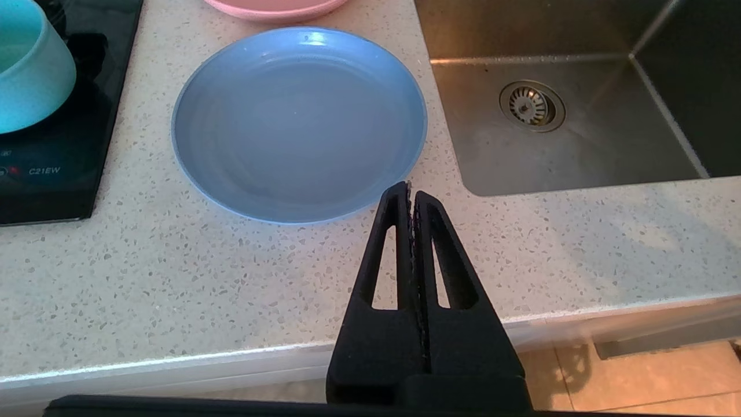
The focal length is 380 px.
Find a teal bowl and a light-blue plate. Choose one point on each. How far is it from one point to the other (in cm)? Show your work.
Teal bowl: at (32, 67), depth ~ 26.4 cm
Light-blue plate: at (298, 122), depth ~ 31.1 cm
Offset across the image ~ 18.1 cm
Depth offset = 31.1 - 26.4 = 4.7 cm
Straight-line distance = sqrt(offset across the image**2 + depth offset**2) = sqrt(18.1**2 + 4.7**2) = 18.7 cm
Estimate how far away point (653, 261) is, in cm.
28.2
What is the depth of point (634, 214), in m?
0.299
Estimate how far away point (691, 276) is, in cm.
27.8
